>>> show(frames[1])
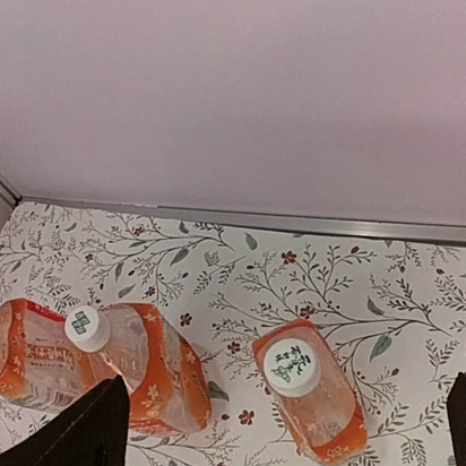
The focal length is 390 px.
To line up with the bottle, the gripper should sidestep left.
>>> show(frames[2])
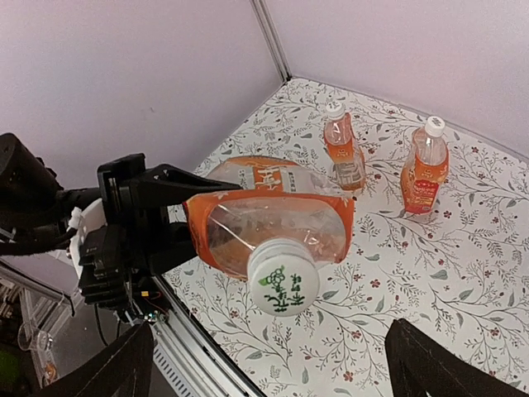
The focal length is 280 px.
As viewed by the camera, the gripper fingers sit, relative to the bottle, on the left.
